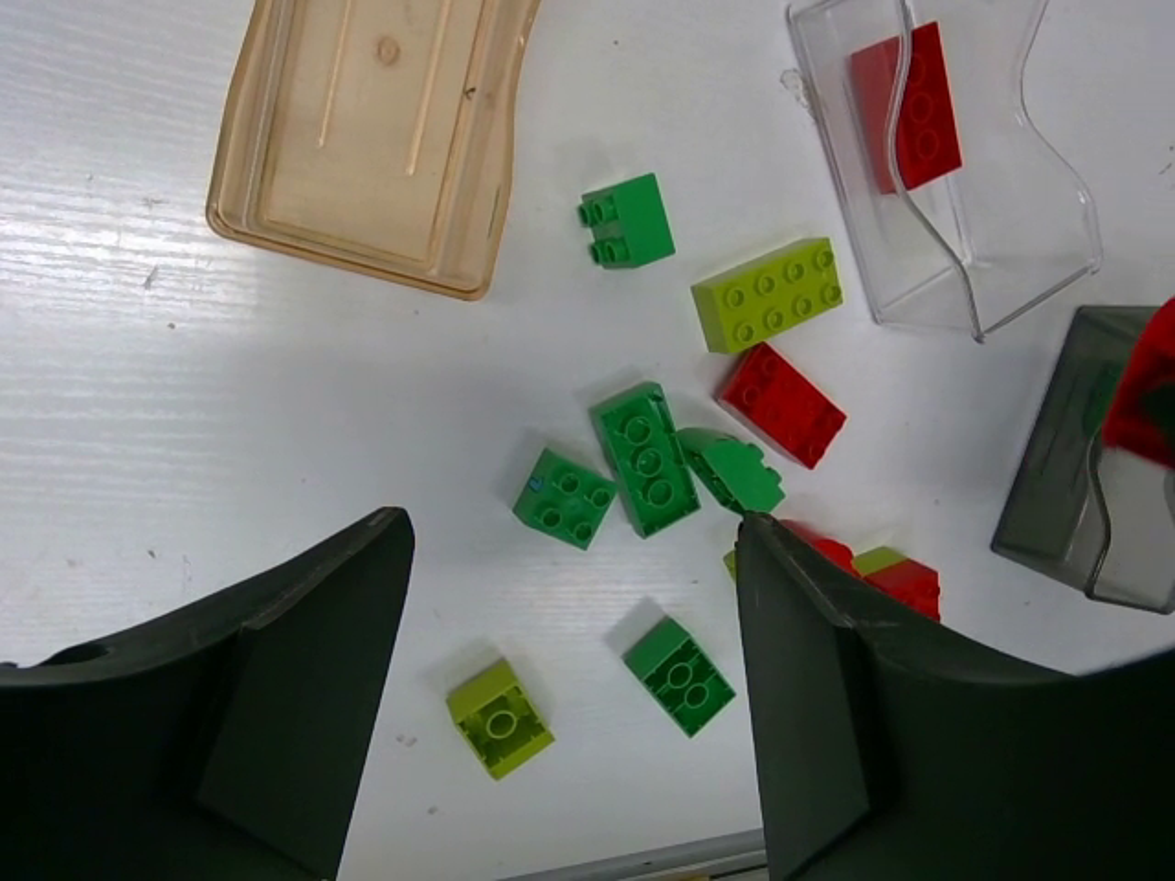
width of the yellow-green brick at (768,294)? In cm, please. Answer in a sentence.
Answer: The width across the yellow-green brick at (768,294) works out to 3.2 centimetres.
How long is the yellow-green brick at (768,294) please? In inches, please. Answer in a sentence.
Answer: In the real world, the longest dimension of the yellow-green brick at (768,294) is about 2.6 inches.
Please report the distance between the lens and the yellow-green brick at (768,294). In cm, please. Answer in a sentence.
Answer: The distance between the lens and the yellow-green brick at (768,294) is 31.1 centimetres.
